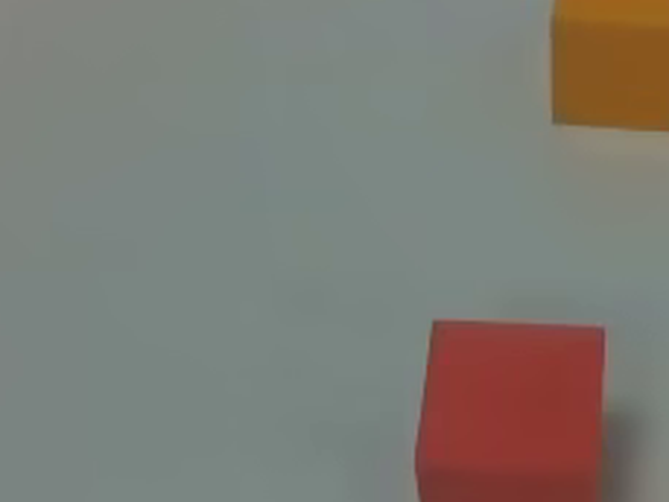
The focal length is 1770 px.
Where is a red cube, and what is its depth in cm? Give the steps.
Position in the image: (512, 439)
Endpoints: (419, 438), (603, 444)
Span in pixels = √((603 - 419)² + (444 - 438)²) = 184 px
Actual span ≈ 4.0 cm
Distance from the camera = focal length · actual span / span in pixels = 1770 · 4.0 / 184 = 38.5 cm
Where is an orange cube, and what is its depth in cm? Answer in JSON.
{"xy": [632, 21], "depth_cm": 46.7}
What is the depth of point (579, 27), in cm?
47.0
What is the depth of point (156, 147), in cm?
50.1
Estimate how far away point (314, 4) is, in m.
0.54
